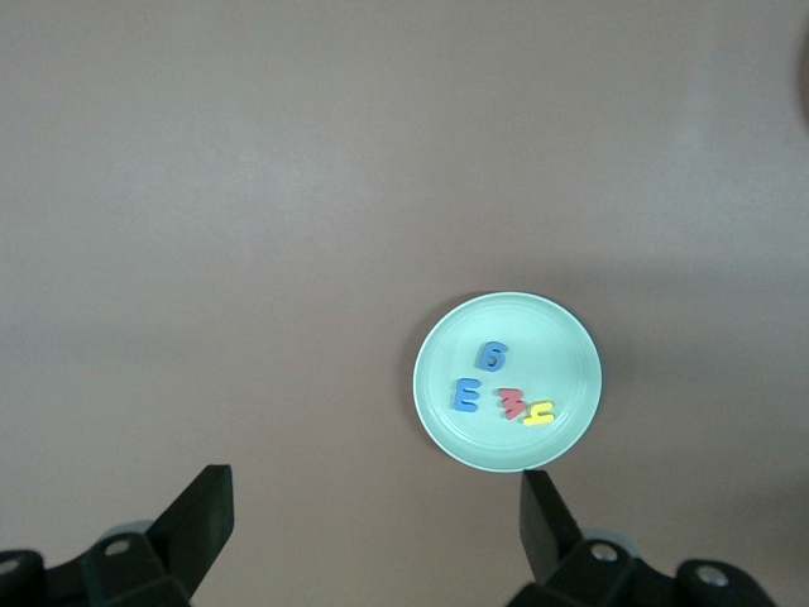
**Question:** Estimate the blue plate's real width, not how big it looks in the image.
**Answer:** about 19.9 centimetres

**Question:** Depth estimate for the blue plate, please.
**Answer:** about 54.1 centimetres

